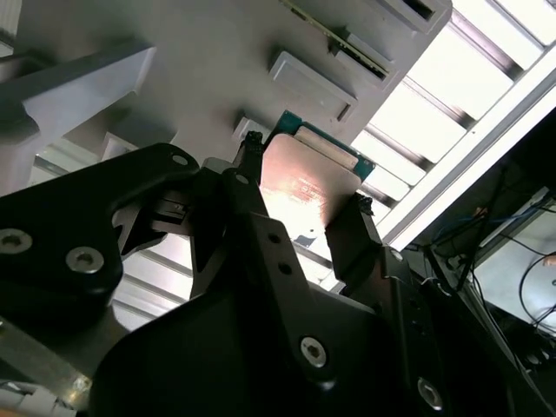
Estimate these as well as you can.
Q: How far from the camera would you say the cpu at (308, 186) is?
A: about 14.4cm
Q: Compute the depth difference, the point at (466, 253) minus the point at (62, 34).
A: about 104.9cm
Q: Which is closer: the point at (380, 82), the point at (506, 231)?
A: the point at (380, 82)
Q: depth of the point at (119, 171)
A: about 9.0cm
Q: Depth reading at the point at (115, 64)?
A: about 17.2cm
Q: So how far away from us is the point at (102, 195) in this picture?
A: about 8.0cm
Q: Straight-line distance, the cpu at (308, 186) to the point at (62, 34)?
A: about 18.8cm
